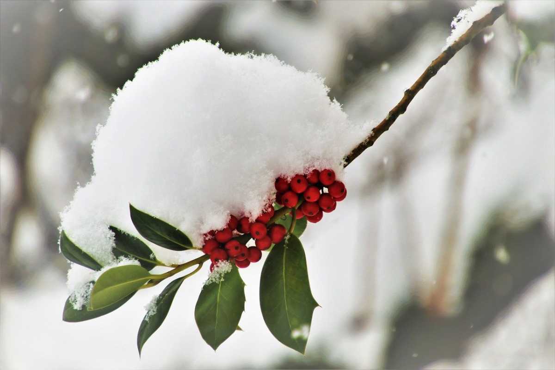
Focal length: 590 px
Estimate how far from the lens the berry cluster at (274, 232) is. Report lengths in centimeters.
Answer: 28.3
Find the true width of the green leaf at (287, 294). Report lengths in centimeters.
Answer: 2.5
larger object among the berry cluster at (274, 232) and the snow cap on branch at (203, 144)?
Answer: snow cap on branch
